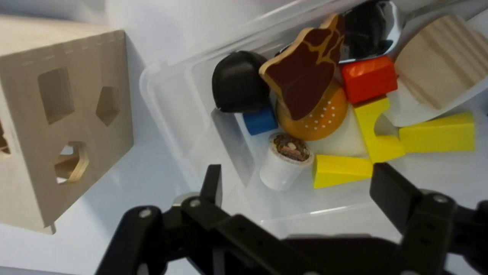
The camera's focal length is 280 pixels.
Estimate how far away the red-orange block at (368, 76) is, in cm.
25.1
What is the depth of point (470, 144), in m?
0.27
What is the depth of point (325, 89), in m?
0.26
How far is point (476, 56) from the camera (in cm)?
23.9
